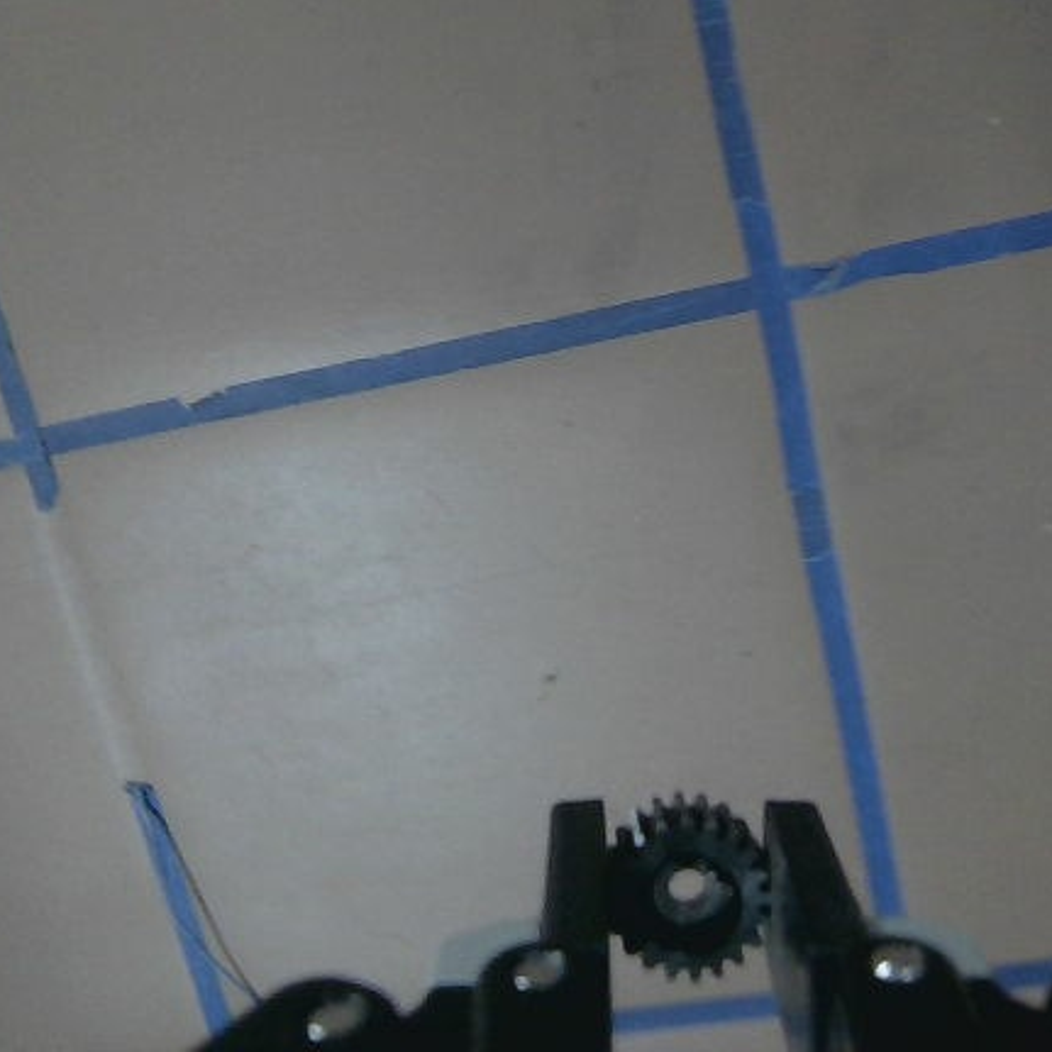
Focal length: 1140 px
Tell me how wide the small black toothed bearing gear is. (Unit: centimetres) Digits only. 1.9
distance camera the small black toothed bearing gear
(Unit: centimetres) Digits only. 13.6
